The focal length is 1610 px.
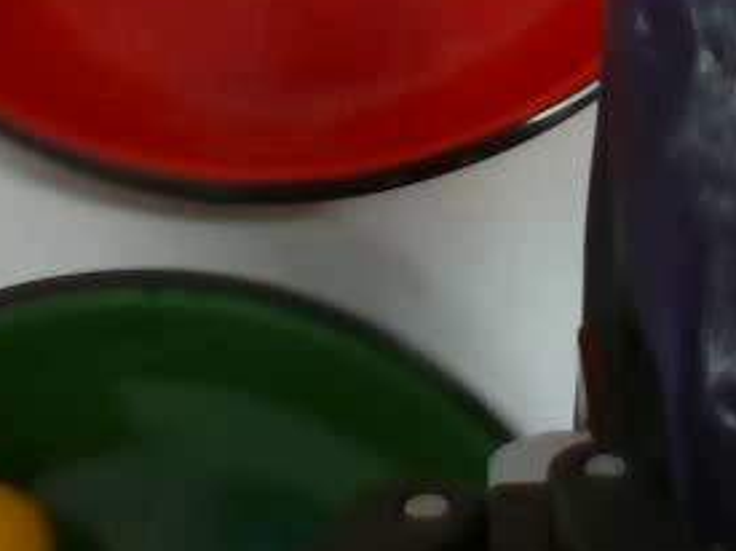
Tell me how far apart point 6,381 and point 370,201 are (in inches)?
3.58

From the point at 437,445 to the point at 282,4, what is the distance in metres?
0.117

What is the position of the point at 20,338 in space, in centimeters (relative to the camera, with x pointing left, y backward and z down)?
(7.5, -36.1, 1.4)

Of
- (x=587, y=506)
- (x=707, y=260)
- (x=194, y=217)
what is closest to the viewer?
(x=587, y=506)

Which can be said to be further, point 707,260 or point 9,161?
point 9,161

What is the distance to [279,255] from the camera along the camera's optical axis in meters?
0.380

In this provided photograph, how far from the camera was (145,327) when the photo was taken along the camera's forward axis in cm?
36.0

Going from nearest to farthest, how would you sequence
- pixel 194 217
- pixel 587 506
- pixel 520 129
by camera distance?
pixel 587 506
pixel 520 129
pixel 194 217

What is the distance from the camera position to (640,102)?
17.1cm

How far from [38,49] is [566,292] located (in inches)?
5.35

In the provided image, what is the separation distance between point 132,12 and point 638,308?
249 millimetres

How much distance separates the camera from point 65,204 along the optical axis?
389 mm

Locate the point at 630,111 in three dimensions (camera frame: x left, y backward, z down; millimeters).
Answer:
(-28, -172, -18)

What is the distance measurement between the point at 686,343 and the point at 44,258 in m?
0.246

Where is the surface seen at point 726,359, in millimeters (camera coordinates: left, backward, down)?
(-37, -164, 9)

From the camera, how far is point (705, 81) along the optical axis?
16.8cm

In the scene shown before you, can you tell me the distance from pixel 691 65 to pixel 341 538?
0.064 m

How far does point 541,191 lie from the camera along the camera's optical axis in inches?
14.88

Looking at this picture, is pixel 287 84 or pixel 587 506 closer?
pixel 587 506

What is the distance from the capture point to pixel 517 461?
16.3cm

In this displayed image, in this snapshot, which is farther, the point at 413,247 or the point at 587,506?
the point at 413,247

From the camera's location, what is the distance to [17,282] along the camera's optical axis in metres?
0.385

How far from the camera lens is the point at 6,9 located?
0.391 m
